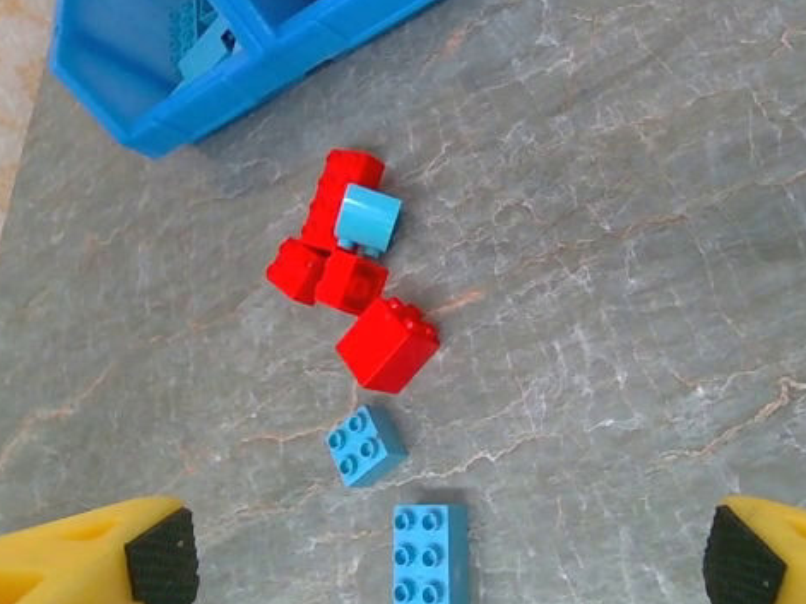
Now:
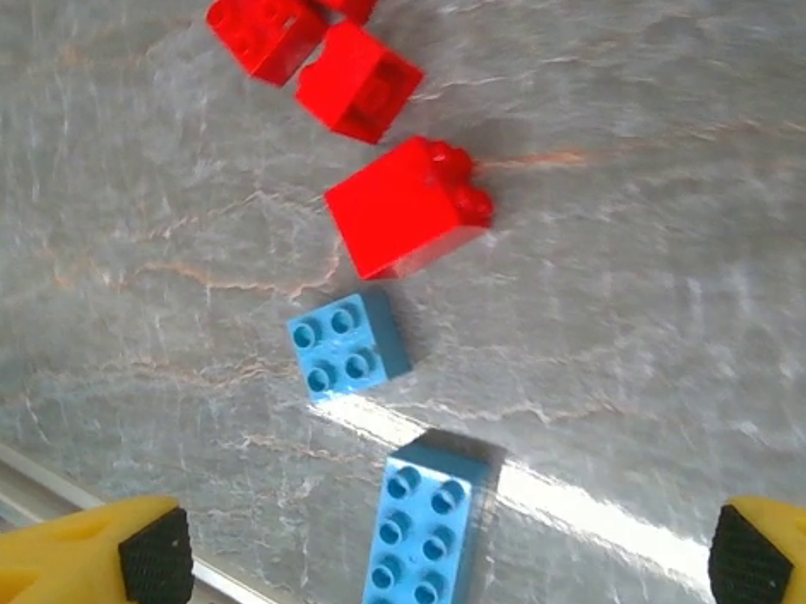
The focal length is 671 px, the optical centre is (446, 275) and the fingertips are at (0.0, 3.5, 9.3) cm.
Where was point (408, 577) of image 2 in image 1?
[418, 591]
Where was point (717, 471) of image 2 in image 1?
[600, 457]
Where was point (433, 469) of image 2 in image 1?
[423, 504]
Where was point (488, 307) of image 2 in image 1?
[446, 398]
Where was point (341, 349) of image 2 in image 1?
[357, 441]
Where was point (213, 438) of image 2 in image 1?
[291, 549]
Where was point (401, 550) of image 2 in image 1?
[411, 572]
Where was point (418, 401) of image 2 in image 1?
[416, 474]
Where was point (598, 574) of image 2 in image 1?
[548, 560]
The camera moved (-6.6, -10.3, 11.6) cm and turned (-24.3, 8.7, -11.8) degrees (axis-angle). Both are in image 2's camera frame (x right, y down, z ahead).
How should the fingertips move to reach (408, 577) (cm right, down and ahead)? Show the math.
In image 1: (418, 591)
Lens distortion: small
Without the rotation = (418, 591) rotated by (24.3, -8.7, 11.8) degrees = (289, 269)
Disparity in y = 269 - 577 = -308 px
Pixels from centre = 269 - 275 = -6 px
Depth = (focal length * move down - pixels from centre * move ahead) / disparity = (671 * (-10.3) - (-6) * 11.6) / (-308) = (-6911.3 - (-69.6)) / (-308) = -6841.7 / (-308) = 22.2 cm
Right of the camera = (x - centre x) * depth / focal length = (408 - 446) * 22.2 / 671 = -1.3 cm
Down from the camera = (y - centre y) * depth / focal length = (577 - 275) * 22.2 / 671 = 10.0 cm
Offset = (right, down, depth) - fingertips = (-1.3, 10.0, 22.2) - (0.0, 3.5, 9.3) = (-1.3, 6.5, 12.9) cm
Between the fingers? no
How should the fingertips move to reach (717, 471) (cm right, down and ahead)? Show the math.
In image 1: (600, 457)
Lens distortion: small
Without the rotation = (600, 457) rotated by (24.3, -8.7, 11.8) degrees = (482, 184)
Disparity in y = 184 - 471 = -287 px
Pixels from centre = 184 - 275 = -91 px
Depth = (focal length * move down - pixels from centre * move ahead) / disparity = (671 * (-10.3) - (-91) * 11.6) / (-287) = (-6911.3 - (-1055.6)) / (-287) = -5855.7 / (-287) = 20.4 cm
Right of the camera = (x - centre x) * depth / focal length = (717 - 446) * 20.4 / 671 = 8.2 cm
Down from the camera = (y - centre y) * depth / focal length = (471 - 275) * 20.4 / 671 = 6.0 cm
Offset = (right, down, depth) - fingertips = (8.2, 6.0, 20.4) - (0.0, 3.5, 9.3) = (8.2, 2.5, 11.1) cm
Between the fingers? no
